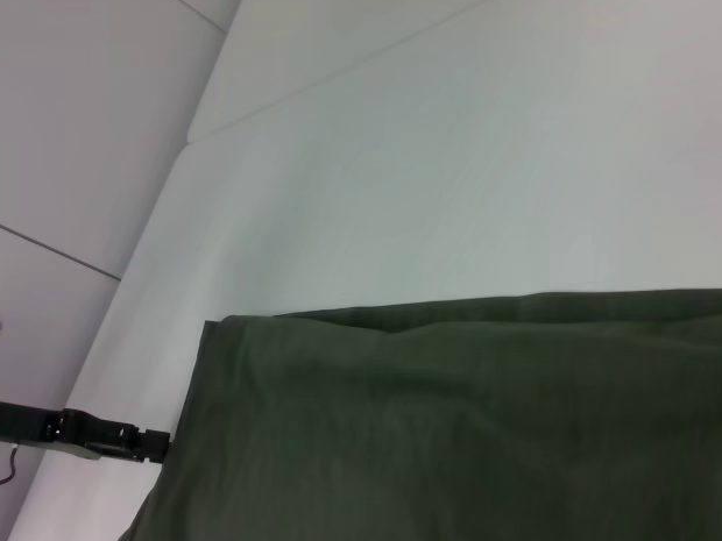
Quick one: depth of the shirt @ (457,424)? -> approx. 346 millimetres
Along the viewing direction, how far away is point (94,248)? -> approx. 932 millimetres
How far back from the lens is point (249,219)? -> approx. 694 millimetres
